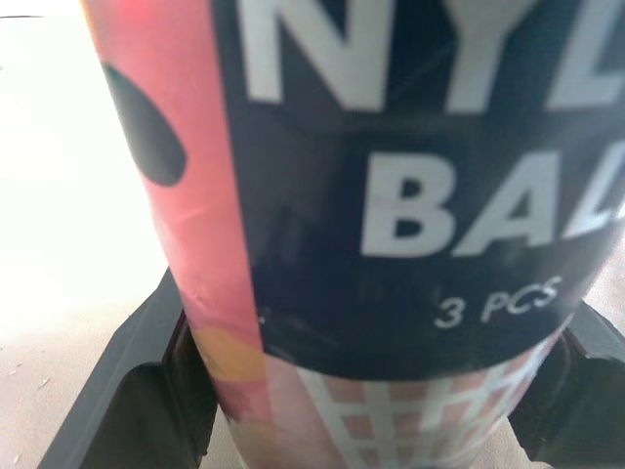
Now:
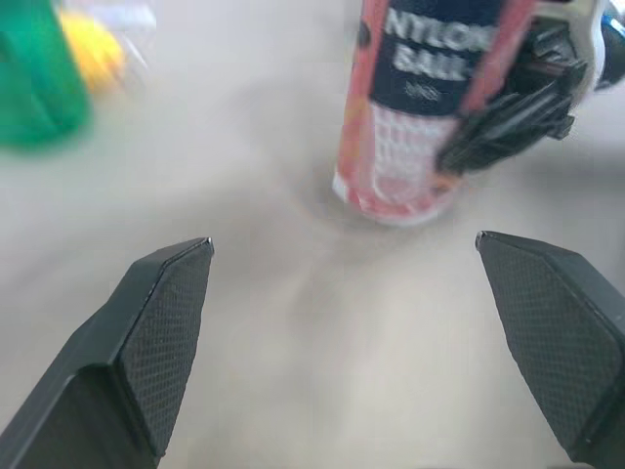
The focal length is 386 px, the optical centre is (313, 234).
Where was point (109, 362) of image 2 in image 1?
on the gripper
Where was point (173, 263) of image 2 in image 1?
on the gripper
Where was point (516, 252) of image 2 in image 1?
on the gripper
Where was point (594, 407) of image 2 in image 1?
on the gripper
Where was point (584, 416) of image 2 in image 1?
on the gripper
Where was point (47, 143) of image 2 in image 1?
out of view
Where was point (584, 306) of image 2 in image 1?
on the gripper
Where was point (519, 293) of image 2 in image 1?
on the gripper
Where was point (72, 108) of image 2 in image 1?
out of view
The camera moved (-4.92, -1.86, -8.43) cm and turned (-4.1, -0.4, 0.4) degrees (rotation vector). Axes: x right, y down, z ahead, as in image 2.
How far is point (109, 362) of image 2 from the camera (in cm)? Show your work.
In image 1: it moves with the camera, so can't triangulate
Depth ≈ 5.5 cm
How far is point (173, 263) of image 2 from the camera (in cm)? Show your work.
In image 1: it moves with the camera, so can't triangulate
Depth ≈ 7.6 cm
